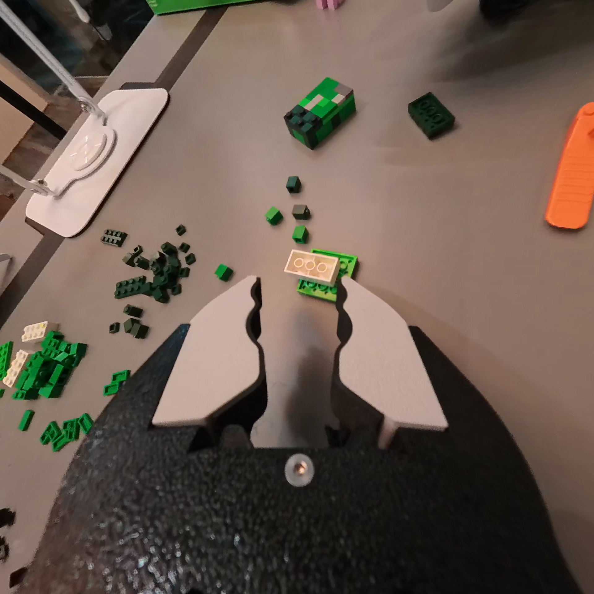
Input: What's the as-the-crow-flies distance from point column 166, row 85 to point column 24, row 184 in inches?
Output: 8.5
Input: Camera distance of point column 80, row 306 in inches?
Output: 9.8
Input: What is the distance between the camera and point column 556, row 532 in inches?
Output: 3.9
